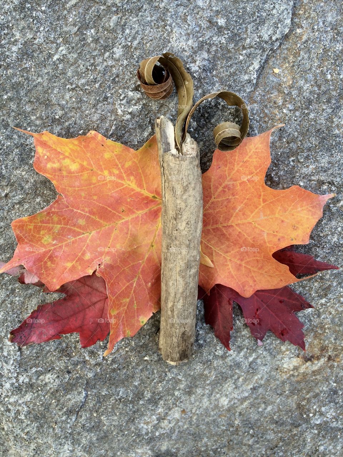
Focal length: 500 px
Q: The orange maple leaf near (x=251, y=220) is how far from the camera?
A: roughly 11.6 in
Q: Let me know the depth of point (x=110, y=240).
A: roughly 11.5 in
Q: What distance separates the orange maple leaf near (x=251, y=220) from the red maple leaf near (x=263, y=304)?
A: roughly 2.4 in
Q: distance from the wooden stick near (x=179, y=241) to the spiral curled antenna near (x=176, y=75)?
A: roughly 3.9 in
